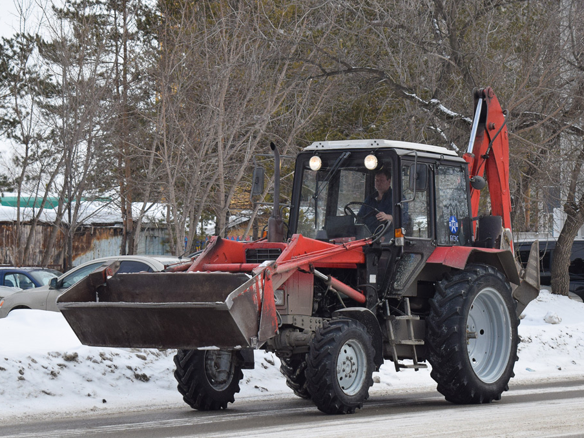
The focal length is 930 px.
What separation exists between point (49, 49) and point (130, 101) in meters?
2.83

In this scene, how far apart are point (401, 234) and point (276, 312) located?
73.2 inches

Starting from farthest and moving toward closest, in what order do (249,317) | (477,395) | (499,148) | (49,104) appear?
(49,104) > (499,148) > (477,395) > (249,317)

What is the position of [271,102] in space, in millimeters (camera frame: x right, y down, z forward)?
(-464, -2573, 20570)

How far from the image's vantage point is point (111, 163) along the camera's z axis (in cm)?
2626

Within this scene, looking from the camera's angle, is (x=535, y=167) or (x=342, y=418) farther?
(x=535, y=167)

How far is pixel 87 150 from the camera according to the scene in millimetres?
24770

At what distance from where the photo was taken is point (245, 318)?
320 inches

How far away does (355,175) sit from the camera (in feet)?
33.2

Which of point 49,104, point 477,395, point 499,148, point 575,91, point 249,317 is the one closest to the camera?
point 249,317

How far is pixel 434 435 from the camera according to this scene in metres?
7.59

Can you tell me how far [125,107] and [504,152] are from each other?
48.1 feet

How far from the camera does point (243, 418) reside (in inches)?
351

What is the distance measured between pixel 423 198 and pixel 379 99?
1151 cm

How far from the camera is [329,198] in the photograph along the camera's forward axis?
10.2m

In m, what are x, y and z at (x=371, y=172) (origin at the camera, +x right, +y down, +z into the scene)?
(0.84, -0.50, 9.98)

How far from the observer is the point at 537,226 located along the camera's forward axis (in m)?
21.1

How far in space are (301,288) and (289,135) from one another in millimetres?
13187

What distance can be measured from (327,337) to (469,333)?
2.14 m

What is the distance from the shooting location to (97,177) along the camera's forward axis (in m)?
26.9

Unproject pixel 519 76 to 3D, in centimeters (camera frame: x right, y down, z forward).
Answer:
(455, -285, 1875)

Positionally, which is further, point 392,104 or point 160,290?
point 392,104

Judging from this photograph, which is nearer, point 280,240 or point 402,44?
point 280,240
